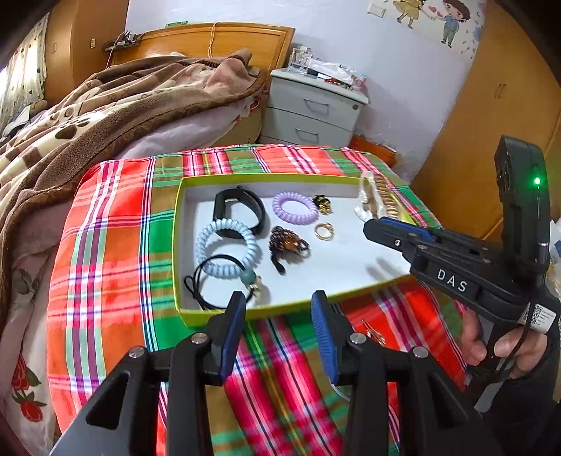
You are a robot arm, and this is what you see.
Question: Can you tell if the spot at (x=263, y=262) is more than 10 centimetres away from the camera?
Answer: yes

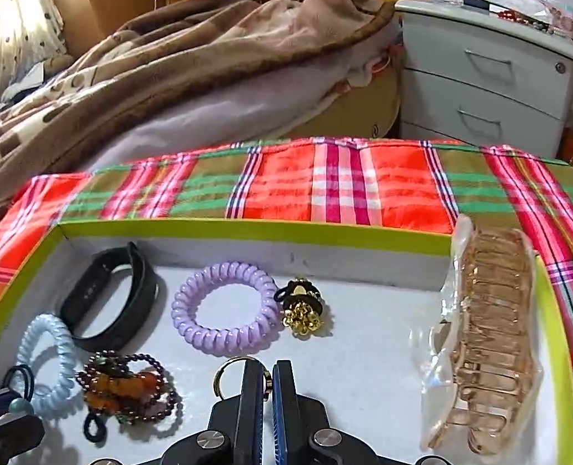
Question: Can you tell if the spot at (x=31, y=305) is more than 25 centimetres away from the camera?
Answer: no

